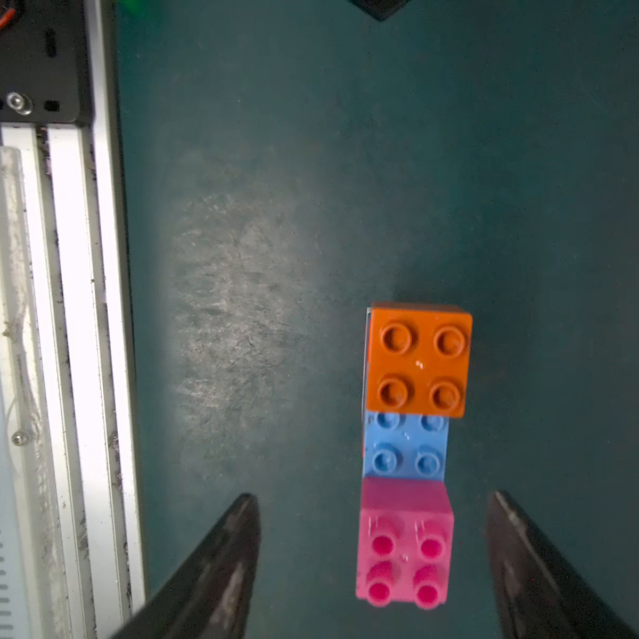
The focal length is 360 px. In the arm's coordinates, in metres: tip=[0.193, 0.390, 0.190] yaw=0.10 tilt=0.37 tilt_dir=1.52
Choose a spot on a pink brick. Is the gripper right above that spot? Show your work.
Pink brick: pixel (402, 548)
Spot straight below the gripper: (355, 451)
Offset right in the image ≈ 0.016 m
Offset up in the image ≈ -0.026 m
Image right, in the arm's axes = (cos(yaw), sin(yaw)) = (cos(0.10), sin(0.10)) = (0.995, 0.100)
Image up, in the arm's axes = (-sin(yaw), cos(yaw)) = (-0.100, 0.995)
Move = offset right × image right + offset up × image up = 0.016 × (0.995, 0.100) + (-0.026) × (-0.100, 0.995) = (0.019, -0.024) m
New position = tip + move = (0.193, 0.390) + (0.019, -0.024) = (0.212, 0.366) m
Distance to move = √(0.019² + (-0.024)²) = 0.031 m
Lined up (within 0.02 m)? 0.031 ≥ 0.02, so no
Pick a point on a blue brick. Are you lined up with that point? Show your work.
Blue brick: pixel (406, 448)
Spot straight below the gripper: (355, 451)
Offset right in the image ≈ 0.019 m
Offset up in the image ≈ 0.000 m
Image right, in the arm's axes = (cos(yaw), sin(yaw)) = (cos(0.10), sin(0.10)) = (0.995, 0.100)
Image up, in the arm's axes = (-sin(yaw), cos(yaw)) = (-0.100, 0.995)
Move = offset right × image right + offset up × image up = 0.019 × (0.995, 0.100) + 0.000 × (-0.100, 0.995) = (0.019, 0.002) m
New position = tip + move = (0.193, 0.390) + (0.019, 0.002) = (0.212, 0.392) m
Distance to move = √(0.019² + 0.002²) = 0.019 m
Lined up (within 0.02 m)? 0.019 < 0.02, so yes
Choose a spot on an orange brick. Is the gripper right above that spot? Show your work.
Orange brick: pixel (419, 359)
Spot straight below the gripper: (355, 451)
Offset right in the image ≈ 0.020 m
Offset up in the image ≈ 0.036 m
Image right, in the arm's axes = (cos(yaw), sin(yaw)) = (cos(0.10), sin(0.10)) = (0.995, 0.100)
Image up, in the arm's axes = (-sin(yaw), cos(yaw)) = (-0.100, 0.995)
Move = offset right × image right + offset up × image up = 0.020 × (0.995, 0.100) + 0.036 × (-0.100, 0.995) = (0.016, 0.038) m
New position = tip + move = (0.193, 0.390) + (0.016, 0.038) = (0.209, 0.428) m
Distance to move = √(0.016² + 0.038²) = 0.041 m
Lined up (within 0.02 m)? 0.041 ≥ 0.02, so no
